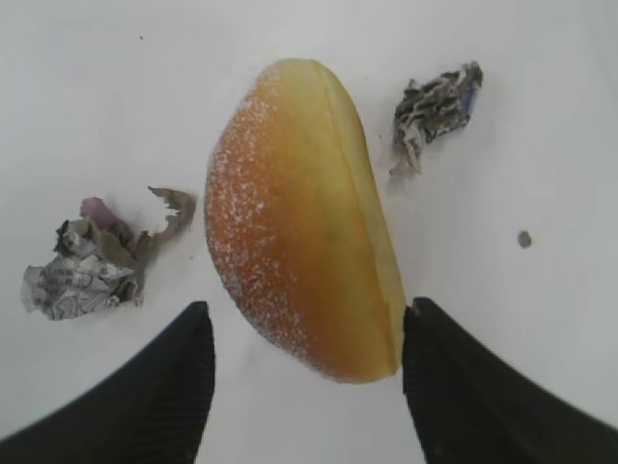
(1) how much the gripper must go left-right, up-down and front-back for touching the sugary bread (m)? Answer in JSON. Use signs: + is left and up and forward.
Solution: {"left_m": 0.001, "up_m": 0.013, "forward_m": 0.034}
